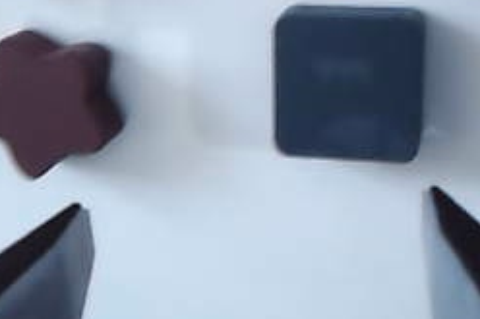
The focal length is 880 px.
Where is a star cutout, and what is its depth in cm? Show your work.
Position in the image: (49, 105)
Edge pixels: (5, 142), (99, 45)
Apparent span = √((99 - 5)² + (142 - 45)²) = 135 px
Real span ≈ 3.1 cm
Distance = focal length · real span / apparent span = 880 · 3.1 / 135 = 20.2 cm
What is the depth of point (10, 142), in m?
0.200
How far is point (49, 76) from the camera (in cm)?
19.4
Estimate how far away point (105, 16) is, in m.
0.200
